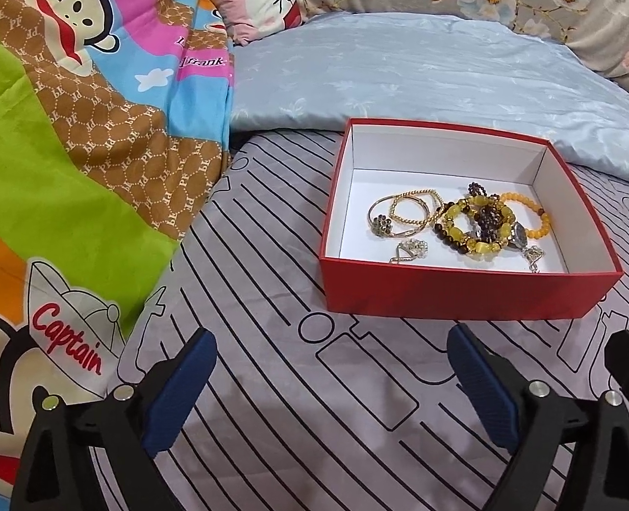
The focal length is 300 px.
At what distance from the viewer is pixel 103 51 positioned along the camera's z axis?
0.276 meters

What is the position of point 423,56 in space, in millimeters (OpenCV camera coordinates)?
(222, -412, 497)

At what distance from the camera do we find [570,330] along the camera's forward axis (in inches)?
6.98

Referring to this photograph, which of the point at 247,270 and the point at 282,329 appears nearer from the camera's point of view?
the point at 282,329

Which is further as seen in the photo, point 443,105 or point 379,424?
point 443,105

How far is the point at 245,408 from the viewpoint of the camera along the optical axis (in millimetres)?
184

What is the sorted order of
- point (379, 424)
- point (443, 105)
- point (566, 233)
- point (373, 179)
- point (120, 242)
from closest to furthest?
point (379, 424)
point (566, 233)
point (120, 242)
point (373, 179)
point (443, 105)

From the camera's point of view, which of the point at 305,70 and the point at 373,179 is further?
the point at 305,70

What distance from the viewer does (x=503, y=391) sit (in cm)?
6.2

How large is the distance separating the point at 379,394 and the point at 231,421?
4.01 inches

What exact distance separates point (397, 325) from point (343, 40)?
679mm

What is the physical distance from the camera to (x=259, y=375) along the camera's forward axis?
0.650 ft

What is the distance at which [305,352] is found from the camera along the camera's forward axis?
206 millimetres

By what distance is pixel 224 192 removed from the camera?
0.326 m

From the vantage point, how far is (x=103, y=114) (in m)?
0.272

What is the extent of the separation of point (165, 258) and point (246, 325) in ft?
0.507

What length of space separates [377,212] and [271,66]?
0.412 m

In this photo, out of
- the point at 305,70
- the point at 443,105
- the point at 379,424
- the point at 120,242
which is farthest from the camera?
the point at 305,70

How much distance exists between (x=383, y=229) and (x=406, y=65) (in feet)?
1.283

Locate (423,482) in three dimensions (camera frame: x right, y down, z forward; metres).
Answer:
(0.066, 0.144, 0.141)

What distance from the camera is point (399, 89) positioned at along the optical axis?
1.263ft

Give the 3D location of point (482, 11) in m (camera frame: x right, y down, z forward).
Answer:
(0.577, -0.851, 0.667)

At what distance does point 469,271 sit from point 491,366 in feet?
0.308
